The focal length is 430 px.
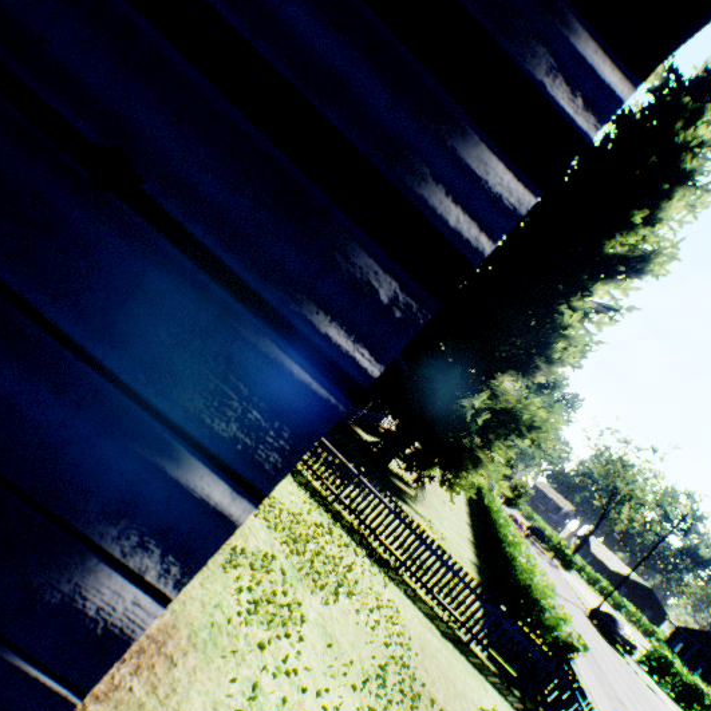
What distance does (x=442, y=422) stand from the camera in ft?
59.4

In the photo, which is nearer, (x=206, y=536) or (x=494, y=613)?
(x=206, y=536)

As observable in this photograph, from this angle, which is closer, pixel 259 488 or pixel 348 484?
pixel 259 488

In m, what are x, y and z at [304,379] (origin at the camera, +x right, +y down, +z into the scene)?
(-0.08, 0.04, 0.70)

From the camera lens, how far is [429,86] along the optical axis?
2.21 feet

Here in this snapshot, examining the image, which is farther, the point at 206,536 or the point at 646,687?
the point at 646,687

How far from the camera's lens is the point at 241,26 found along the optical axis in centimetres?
66

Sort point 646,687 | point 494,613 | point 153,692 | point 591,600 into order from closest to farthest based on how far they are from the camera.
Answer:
1. point 153,692
2. point 494,613
3. point 646,687
4. point 591,600

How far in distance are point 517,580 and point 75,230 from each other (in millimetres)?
18886

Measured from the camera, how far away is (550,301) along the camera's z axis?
19681 mm

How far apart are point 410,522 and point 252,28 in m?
11.9

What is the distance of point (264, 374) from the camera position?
69 centimetres

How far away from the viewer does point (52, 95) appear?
2.18ft

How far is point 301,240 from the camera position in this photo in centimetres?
68

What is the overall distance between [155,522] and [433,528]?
63.7 feet

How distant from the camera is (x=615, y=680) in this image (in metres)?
19.5

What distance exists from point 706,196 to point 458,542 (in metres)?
19.0

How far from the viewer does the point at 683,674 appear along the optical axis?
97.1 ft

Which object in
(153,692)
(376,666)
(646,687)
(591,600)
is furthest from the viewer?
(591,600)

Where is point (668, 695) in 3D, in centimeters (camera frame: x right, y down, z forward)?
(2321, 2523, 2879)

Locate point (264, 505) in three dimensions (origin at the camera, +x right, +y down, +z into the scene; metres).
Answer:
(-1.85, 3.11, 8.74)

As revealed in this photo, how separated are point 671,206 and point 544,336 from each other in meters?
8.36

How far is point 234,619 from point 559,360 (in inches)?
672
